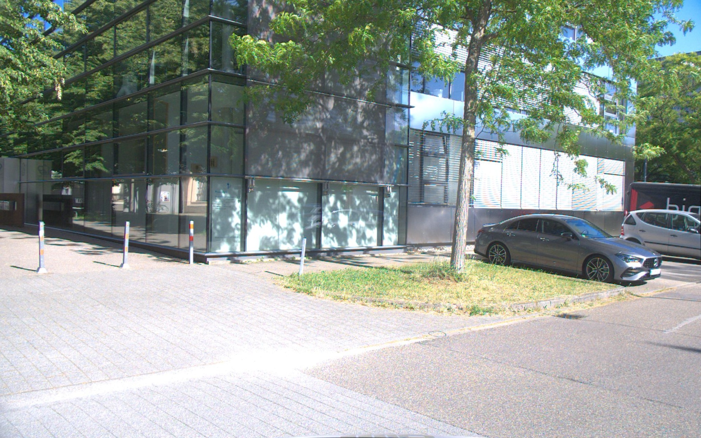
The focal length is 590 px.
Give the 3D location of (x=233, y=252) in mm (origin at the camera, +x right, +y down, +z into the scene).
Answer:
(-3298, 950, 15863)

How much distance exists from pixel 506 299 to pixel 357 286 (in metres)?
2.59

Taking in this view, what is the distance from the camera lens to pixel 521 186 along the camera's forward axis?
71.5 ft

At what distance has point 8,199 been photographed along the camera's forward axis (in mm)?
25592

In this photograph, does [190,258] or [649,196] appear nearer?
[190,258]

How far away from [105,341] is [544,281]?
8.68 meters

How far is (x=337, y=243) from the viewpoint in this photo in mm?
15662

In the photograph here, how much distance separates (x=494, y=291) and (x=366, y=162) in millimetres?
6068

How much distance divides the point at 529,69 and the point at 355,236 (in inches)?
269

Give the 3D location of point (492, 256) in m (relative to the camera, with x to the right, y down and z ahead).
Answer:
(3.62, 1.02, 15.63)

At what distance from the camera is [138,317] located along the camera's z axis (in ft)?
25.9

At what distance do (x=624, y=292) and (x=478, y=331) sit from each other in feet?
17.7

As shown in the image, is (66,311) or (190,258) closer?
(66,311)

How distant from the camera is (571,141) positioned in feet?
47.7

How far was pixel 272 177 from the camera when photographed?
13.8 meters

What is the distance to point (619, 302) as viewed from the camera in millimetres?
11141

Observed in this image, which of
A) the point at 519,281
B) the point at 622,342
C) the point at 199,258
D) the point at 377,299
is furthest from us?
the point at 199,258

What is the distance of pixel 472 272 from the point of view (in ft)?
38.7

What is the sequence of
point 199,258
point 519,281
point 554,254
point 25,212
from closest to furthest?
point 519,281 → point 199,258 → point 554,254 → point 25,212

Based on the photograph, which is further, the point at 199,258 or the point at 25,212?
the point at 25,212

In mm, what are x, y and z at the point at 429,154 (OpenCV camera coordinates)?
(2303, -1816, 18420)

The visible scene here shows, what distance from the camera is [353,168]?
15457 millimetres

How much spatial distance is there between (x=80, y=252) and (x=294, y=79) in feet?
23.5
